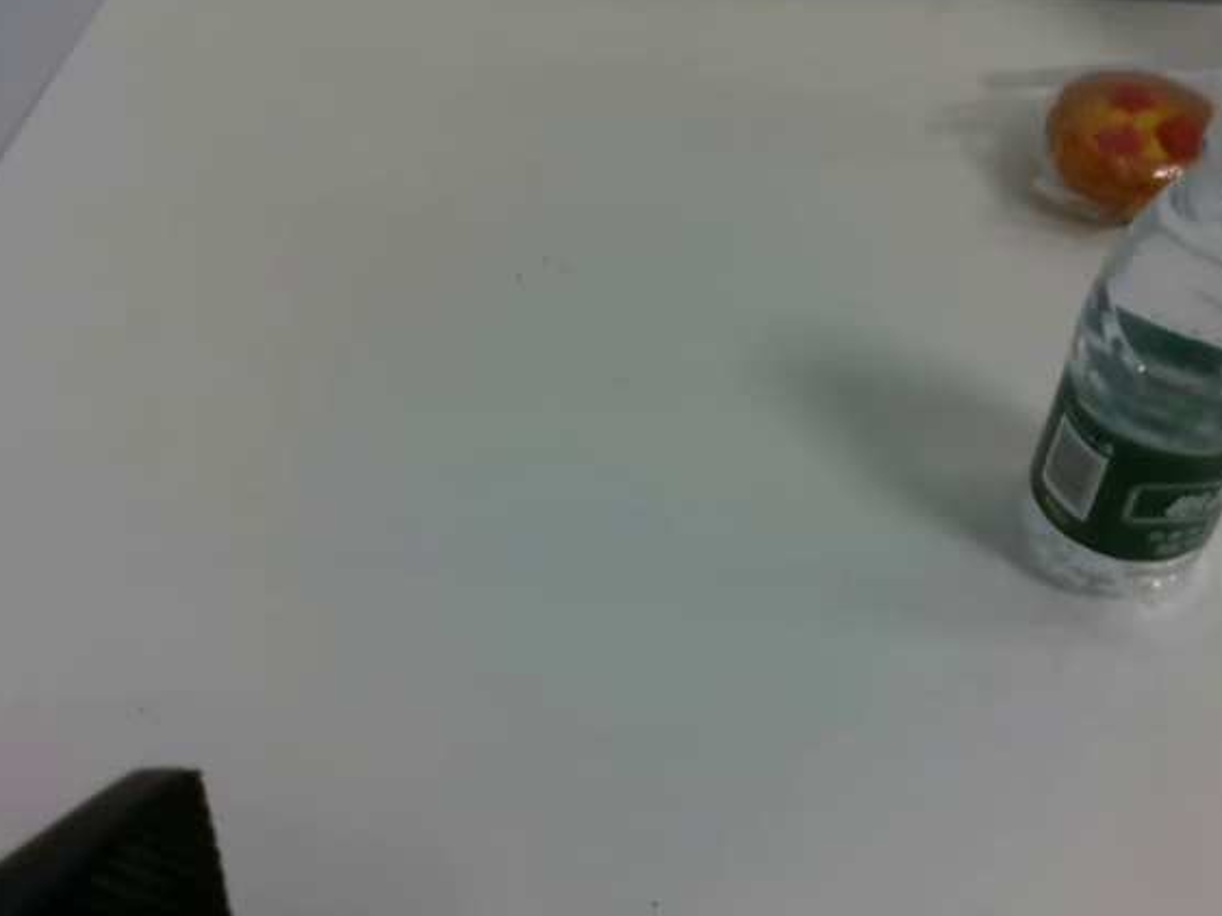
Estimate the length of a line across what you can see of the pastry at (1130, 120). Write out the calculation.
Physical size ≈ 6.2 cm
Edges: (1064, 187), (1172, 80)
Apparent size = √((1172 - 1064)² + (187 - 80)²) = 152 px
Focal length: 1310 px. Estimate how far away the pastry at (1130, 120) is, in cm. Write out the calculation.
Distance from the camera = focal length × physical size / apparent size = 1310 × 6.2 / 152 = 53.4 cm
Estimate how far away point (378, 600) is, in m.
0.42
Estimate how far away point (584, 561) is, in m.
0.43
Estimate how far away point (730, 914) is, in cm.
36.1
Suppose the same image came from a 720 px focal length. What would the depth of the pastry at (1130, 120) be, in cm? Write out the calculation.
Distance from the camera = focal length × physical size / apparent size = 720 × 6.2 / 152 = 29.4 cm
